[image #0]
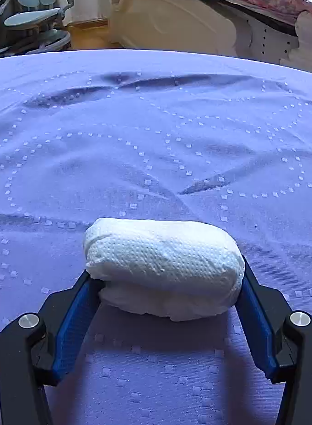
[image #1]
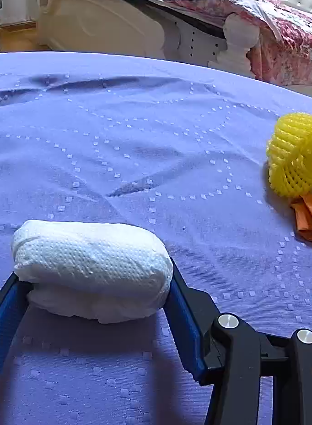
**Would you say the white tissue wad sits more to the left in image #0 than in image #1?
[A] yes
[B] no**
[B] no

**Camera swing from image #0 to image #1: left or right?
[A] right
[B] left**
[A] right

